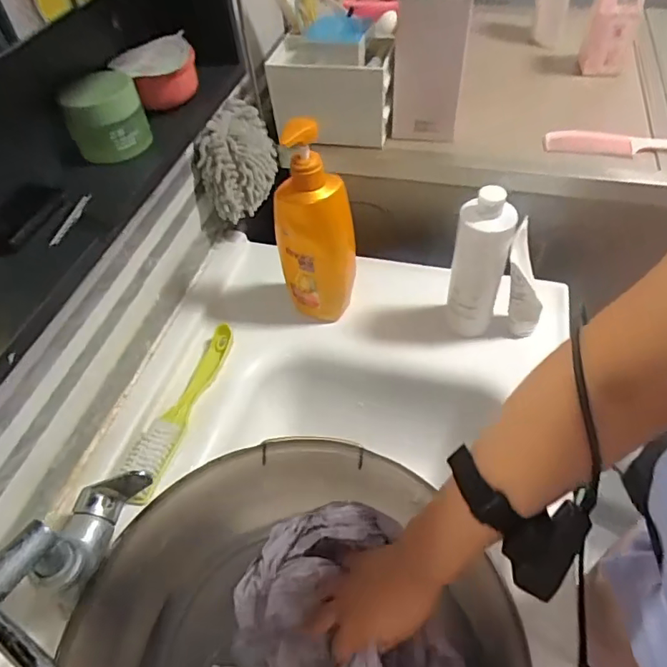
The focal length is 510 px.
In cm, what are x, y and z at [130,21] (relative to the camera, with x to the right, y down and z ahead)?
(-18.4, -28.3, 46.7)

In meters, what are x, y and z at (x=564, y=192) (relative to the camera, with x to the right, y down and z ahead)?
(0.302, -0.184, 0.673)

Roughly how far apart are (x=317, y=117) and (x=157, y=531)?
573mm

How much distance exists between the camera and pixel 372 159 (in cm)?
71.1

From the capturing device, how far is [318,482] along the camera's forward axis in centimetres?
51.5

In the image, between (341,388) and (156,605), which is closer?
(156,605)

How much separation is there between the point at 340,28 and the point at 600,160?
0.376m

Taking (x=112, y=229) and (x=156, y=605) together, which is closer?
(x=112, y=229)

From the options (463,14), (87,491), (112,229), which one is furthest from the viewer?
(463,14)

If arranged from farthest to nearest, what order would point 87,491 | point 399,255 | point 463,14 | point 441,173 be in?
point 399,255 → point 441,173 → point 463,14 → point 87,491

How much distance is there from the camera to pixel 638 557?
1.343ft

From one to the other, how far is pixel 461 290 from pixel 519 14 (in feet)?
2.210

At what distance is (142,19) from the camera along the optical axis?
18.33 inches

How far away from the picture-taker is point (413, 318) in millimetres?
685

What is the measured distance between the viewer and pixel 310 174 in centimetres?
53.4

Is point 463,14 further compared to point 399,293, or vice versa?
point 399,293

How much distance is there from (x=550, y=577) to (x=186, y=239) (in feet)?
1.856

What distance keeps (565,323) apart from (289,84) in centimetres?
47.6

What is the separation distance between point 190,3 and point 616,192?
21.24 inches

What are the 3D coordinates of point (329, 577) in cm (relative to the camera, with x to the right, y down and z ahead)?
(-0.4, 24.0, 50.7)

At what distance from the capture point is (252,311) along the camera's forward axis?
709 millimetres

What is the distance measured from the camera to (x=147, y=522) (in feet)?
1.471

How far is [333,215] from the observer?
1.858 feet
